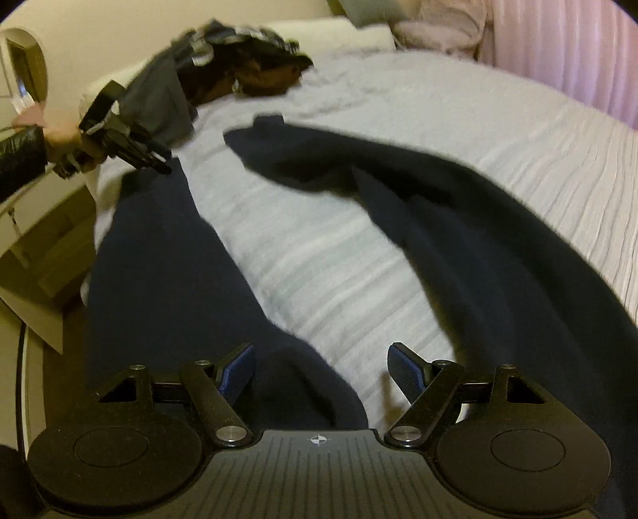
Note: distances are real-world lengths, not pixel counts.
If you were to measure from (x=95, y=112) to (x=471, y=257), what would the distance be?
1.837ft

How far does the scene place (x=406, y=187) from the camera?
28.2cm

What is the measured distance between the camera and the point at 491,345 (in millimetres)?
165

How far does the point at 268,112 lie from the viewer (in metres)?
0.527

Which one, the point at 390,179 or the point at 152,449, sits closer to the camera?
the point at 152,449

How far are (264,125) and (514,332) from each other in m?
0.426

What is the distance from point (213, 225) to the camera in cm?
31.5

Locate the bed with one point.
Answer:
(398,132)

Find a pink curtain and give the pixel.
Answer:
(577, 52)

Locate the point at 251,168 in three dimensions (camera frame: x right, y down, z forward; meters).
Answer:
(-0.097, -0.146, 0.371)

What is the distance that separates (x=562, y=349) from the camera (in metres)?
0.158

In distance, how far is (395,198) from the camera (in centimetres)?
28.0

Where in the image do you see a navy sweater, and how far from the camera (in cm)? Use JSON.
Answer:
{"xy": [498, 248], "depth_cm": 22.5}

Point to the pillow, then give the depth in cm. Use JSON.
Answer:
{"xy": [327, 31], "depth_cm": 98.5}

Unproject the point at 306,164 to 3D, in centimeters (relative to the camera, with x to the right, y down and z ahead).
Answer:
(-2.0, -12.8, 32.1)

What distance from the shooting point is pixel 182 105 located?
48.6 cm

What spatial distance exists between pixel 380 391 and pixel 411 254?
0.115 metres

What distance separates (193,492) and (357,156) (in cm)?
30.7

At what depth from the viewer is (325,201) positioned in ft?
0.994

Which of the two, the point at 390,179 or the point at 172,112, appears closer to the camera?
the point at 390,179

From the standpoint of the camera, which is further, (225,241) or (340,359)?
(225,241)
